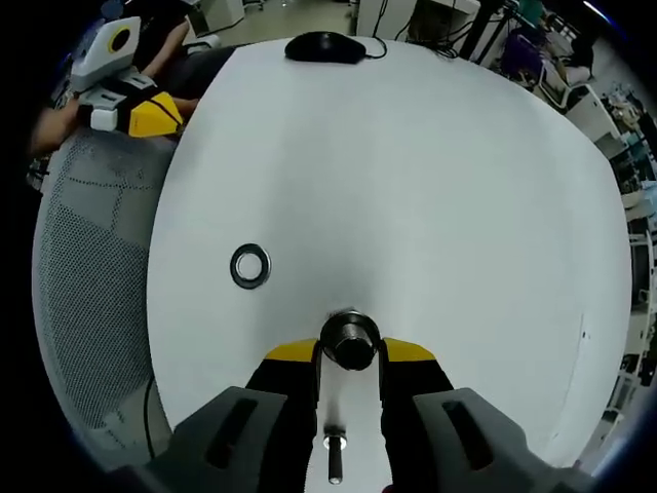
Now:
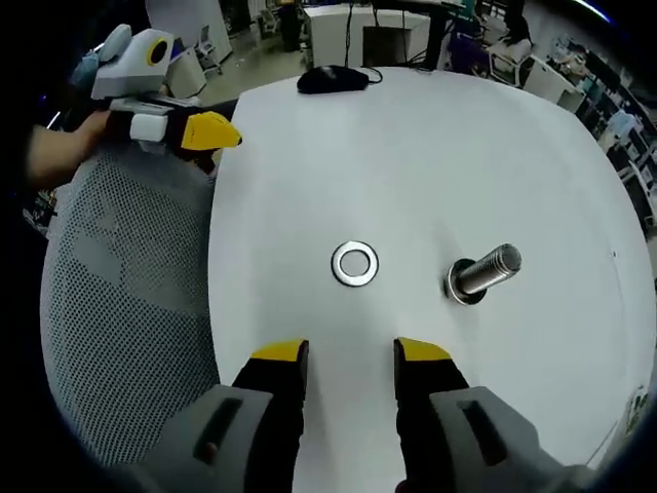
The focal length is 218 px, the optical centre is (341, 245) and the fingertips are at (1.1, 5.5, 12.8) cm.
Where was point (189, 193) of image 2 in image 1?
[152, 159]
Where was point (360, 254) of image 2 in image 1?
[256, 257]
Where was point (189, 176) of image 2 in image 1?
[153, 145]
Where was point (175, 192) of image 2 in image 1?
[138, 161]
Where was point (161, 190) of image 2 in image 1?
[126, 160]
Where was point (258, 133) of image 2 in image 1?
[228, 99]
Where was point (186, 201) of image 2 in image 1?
[148, 168]
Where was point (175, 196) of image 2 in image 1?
[137, 165]
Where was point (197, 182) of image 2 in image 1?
[161, 149]
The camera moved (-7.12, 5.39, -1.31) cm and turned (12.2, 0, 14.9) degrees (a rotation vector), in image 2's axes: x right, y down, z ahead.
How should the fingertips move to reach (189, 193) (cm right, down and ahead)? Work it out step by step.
Same point in image 1: (152, 159)
Lens distortion: large, but it mostly cancels out here
Corrected for the turn = (152, 159) rotated by (-12.2, 0, -14.9) degrees = (149, 257)
Parallax in y = 257 - 193 = 64 px
Pixels from centre = 257 - 245 = 12 px
Depth = (focal length · move down - pixels from centre · move ahead) / parallax = (218 · 5.39 - 12 · (-1.31)) / 64 = (1175.02 - (-15.72)) / 64 = 1190.74 / 64 = 18.6 cm
Right of the camera ≈ -16.3 cm
Down from the camera ≈ -5.5 cm
From the fingertips = (right, down, depth) - fingertips = (-16.3, -5.5, 18.6) - (1.1, 5.5, 12.8) = (-17.4, -11.0, 5.8) cm
Between the fingers? no
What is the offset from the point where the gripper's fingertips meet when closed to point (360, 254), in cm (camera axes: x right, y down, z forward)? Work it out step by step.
Same point in image 1: (256, 257)
Lens distortion: small
Corrected for the turn = (256, 257) rotated by (-12.2, 0, -14.9) degrees = (264, 327)
Parallax in x = 264 - 360 = -96 px
Pixels from centre = 264 - 341 = -77 px
Depth = (focal length · move right - pixels from centre · move ahead) / parallax = (218 · (-7.12) - (-77) · (-1.31)) / (-96) = (-1552.16 - 100.87) / (-96) = -1653.03 / (-96) = 17.2 cm
Right of the camera = (x - centre x) · depth / focal length = (360 - 341) · 17.2 / 218 = 1.5 cm
Down from the camera = (y - centre y) · depth / focal length = (254 - 245) · 17.2 / 218 = 0.7 cm
From the fingertips = (right, down, depth) - fingertips = (1.5, 0.7, 17.2) - (1.1, 5.5, 12.8) = (0.4, -4.8, 4.4) cm
Between the fingers? no
